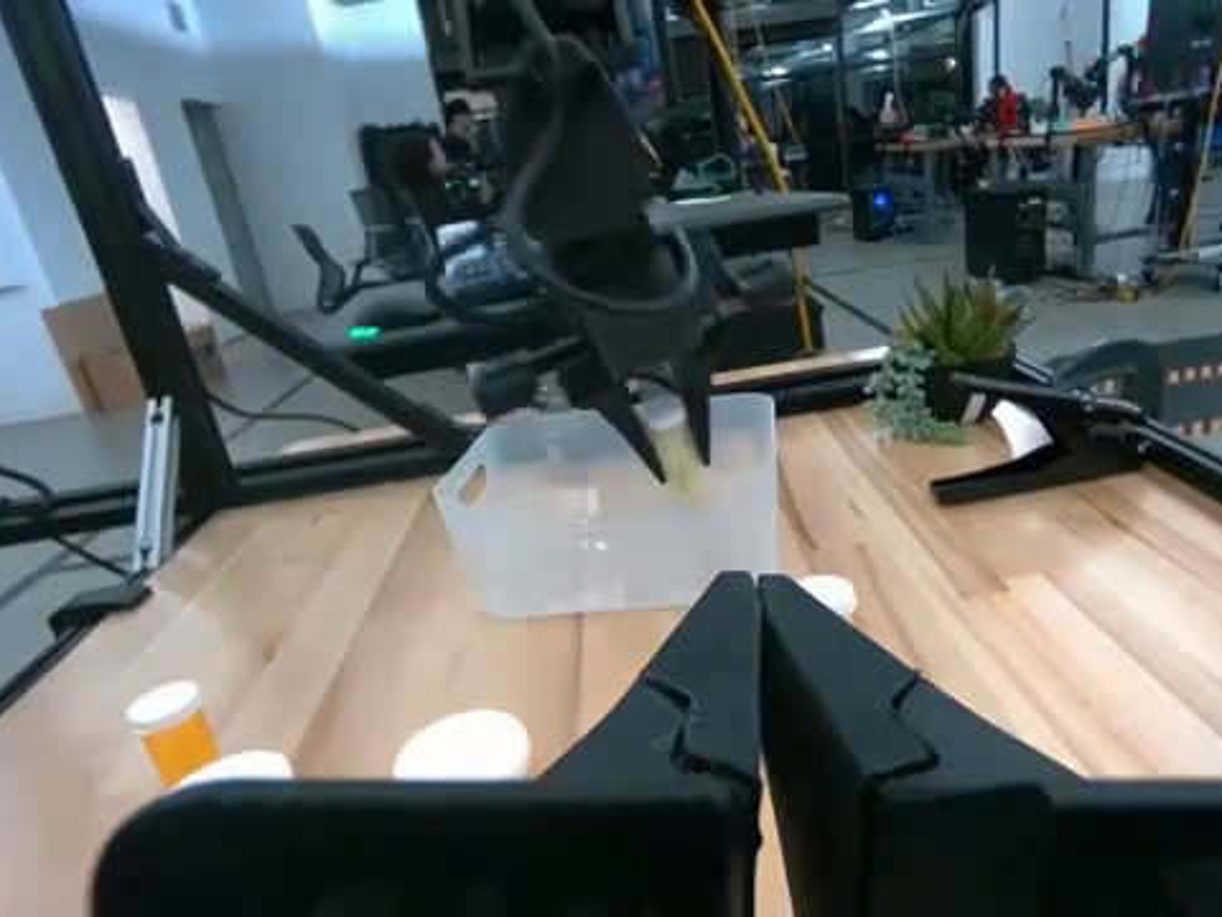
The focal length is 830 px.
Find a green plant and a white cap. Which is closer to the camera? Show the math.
Green plant: pixel (963, 322), depth ≈ 63.6 cm
White cap: pixel (472, 747), depth ≈ 27.8 cm
Depths: 27.8 < 63.6
Answer: white cap
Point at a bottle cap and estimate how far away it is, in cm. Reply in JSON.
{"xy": [166, 704], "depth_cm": 33.4}
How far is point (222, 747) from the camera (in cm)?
40.6
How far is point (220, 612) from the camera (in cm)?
54.3
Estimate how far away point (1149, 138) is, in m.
4.262
